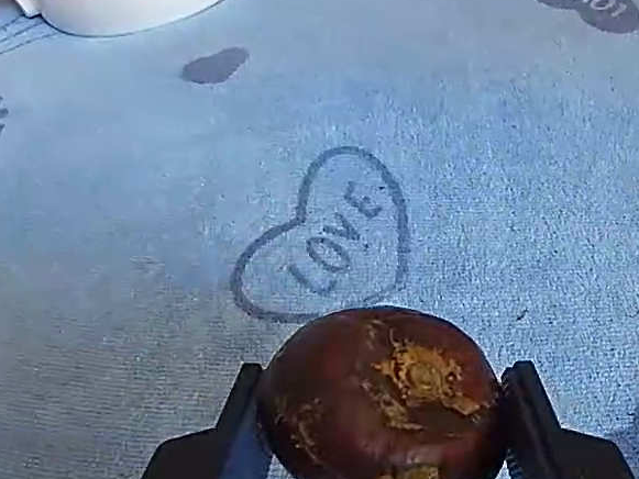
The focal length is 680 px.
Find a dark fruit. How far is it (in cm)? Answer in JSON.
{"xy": [384, 412], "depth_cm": 9.9}
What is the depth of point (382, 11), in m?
0.348
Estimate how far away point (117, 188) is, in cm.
24.7
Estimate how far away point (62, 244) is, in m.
0.225
